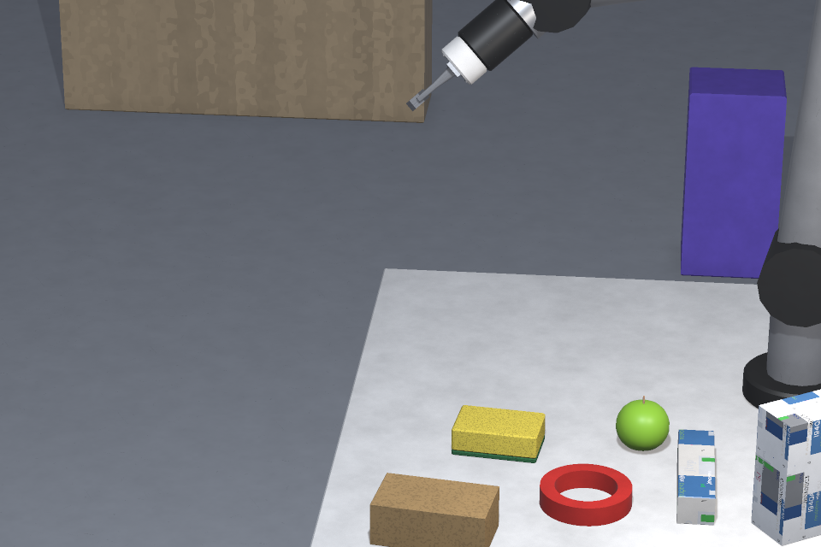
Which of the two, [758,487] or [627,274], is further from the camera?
[627,274]

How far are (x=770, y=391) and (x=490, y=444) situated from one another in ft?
1.257

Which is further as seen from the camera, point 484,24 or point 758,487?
point 484,24

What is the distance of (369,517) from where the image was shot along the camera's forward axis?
300.9cm

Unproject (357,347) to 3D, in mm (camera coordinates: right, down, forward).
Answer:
(-105, 148, 5053)

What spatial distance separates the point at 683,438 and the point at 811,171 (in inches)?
14.46

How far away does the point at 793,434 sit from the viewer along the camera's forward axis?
9.488 feet

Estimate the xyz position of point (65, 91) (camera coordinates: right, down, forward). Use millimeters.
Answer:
(-854, -452, 6266)

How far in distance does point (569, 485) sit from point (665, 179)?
287.4 centimetres

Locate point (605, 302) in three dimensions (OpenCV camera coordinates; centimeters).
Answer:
(27.5, 4.0, 357.1)

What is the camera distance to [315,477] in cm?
456.1

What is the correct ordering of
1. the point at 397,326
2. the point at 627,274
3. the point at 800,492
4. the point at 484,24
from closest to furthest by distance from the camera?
the point at 800,492
the point at 484,24
the point at 397,326
the point at 627,274

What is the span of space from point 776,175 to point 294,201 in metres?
1.135

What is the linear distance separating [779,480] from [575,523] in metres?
0.246

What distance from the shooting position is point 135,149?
6.040 metres

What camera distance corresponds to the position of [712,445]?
10.167 ft

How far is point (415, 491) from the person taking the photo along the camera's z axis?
116.34 inches

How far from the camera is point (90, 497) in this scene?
14.737ft

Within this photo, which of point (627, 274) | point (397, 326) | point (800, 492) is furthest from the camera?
point (627, 274)

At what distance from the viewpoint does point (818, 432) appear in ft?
9.547

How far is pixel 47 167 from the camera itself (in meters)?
5.937

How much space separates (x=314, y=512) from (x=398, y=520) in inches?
60.23

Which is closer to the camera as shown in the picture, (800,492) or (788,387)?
(800,492)
